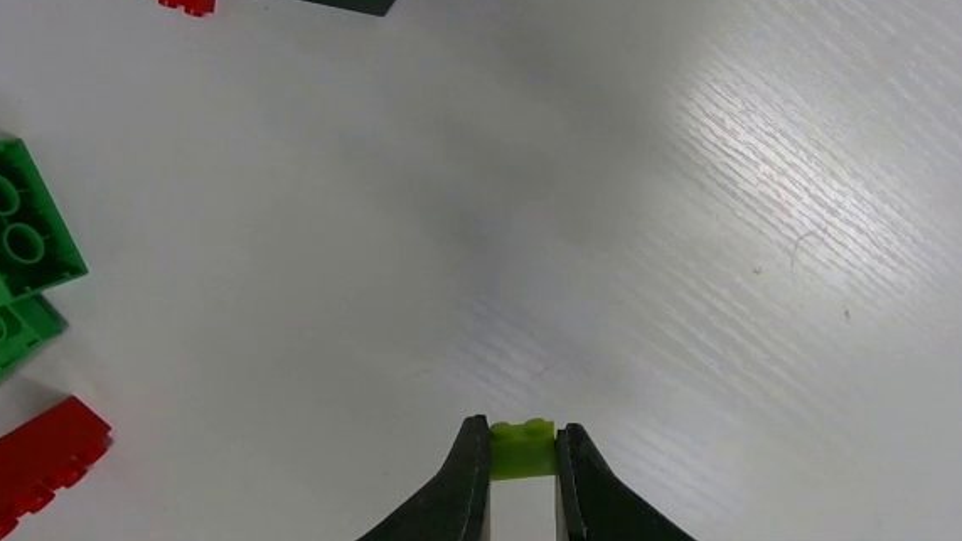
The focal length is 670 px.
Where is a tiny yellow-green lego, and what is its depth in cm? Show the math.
Location: (521, 449)
Opposite edges: (521, 424), (525, 477)
Size in pixels = √((525 - 521)² + (477 - 424)²) = 53 px
True size ≈ 1.1 cm
Depth = focal length × true size / size in pixels = 670 × 1.1 / 53 = 13.9 cm
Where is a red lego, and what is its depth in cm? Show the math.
Location: (46, 454)
Opposite edges: (10, 433), (54, 491)
Size in pixels = √((54 - 10)² + (491 - 433)²) = 73 px
True size ≈ 2.5 cm
Depth = focal length × true size / size in pixels = 670 × 2.5 / 73 = 22.9 cm
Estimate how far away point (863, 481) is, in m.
0.224
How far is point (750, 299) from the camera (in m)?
0.206
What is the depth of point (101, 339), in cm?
24.1
